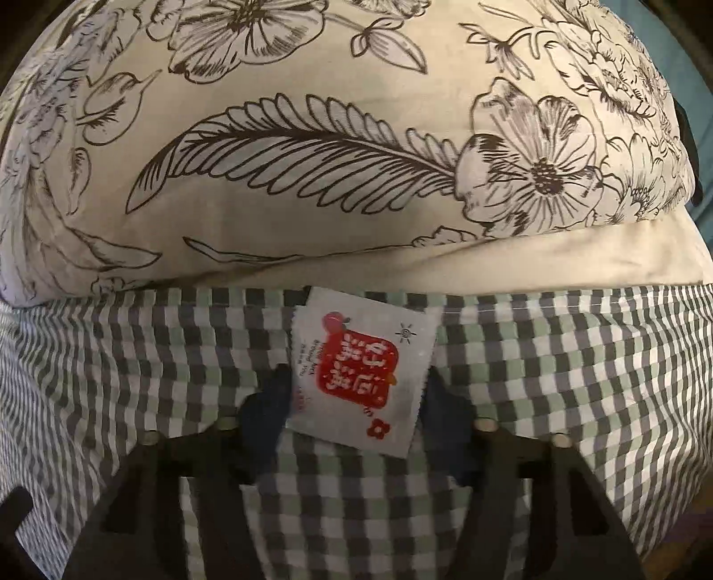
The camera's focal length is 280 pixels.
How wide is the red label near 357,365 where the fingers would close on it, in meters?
0.030m
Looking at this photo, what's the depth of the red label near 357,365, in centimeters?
10.8cm
